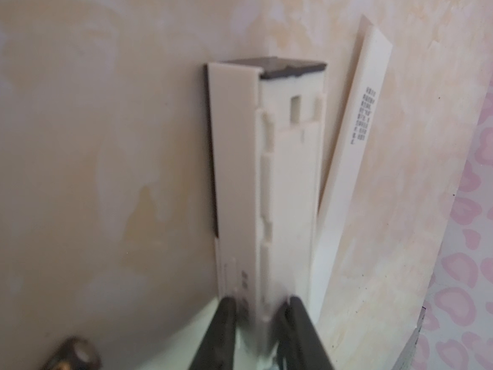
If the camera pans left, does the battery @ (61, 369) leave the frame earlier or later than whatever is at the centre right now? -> Later
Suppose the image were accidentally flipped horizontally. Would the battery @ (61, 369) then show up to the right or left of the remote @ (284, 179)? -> Right
